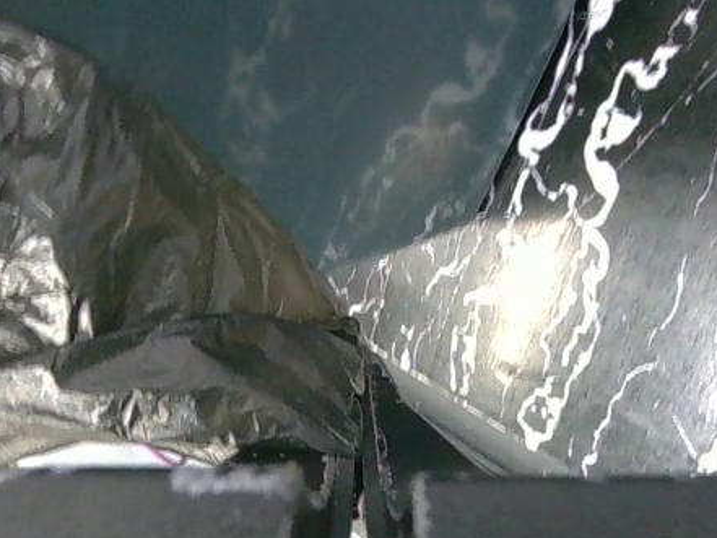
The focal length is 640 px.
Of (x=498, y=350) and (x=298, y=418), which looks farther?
(x=498, y=350)

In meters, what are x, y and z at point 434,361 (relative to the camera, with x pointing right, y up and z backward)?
(0.053, -0.064, -0.441)

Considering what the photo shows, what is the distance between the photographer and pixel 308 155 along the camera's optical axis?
492 millimetres

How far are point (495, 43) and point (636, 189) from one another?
0.120 m

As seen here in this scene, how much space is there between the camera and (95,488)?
3.5 cm

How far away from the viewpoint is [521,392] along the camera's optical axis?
40.0 cm

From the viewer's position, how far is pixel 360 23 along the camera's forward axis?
43.9cm

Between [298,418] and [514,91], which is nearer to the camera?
[298,418]

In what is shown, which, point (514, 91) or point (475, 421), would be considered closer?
point (514, 91)

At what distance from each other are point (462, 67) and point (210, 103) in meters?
0.246

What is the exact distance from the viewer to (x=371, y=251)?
46.5cm

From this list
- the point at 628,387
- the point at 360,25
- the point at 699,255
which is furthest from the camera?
the point at 360,25

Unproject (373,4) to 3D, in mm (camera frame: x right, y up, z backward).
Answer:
(10, 178, -430)

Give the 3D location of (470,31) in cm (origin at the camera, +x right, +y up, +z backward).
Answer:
(6.8, 14.3, -38.4)

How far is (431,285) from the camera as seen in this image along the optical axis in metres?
0.433

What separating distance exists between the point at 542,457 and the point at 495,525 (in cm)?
38.7

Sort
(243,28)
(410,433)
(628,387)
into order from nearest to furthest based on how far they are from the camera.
(410,433) < (628,387) < (243,28)

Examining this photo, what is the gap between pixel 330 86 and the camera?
18.34 inches

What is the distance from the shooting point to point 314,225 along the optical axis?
499 mm

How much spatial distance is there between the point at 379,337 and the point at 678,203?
227 mm

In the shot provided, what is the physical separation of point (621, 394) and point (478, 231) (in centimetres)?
12.8

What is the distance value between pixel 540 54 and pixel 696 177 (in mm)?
109

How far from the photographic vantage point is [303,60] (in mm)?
479
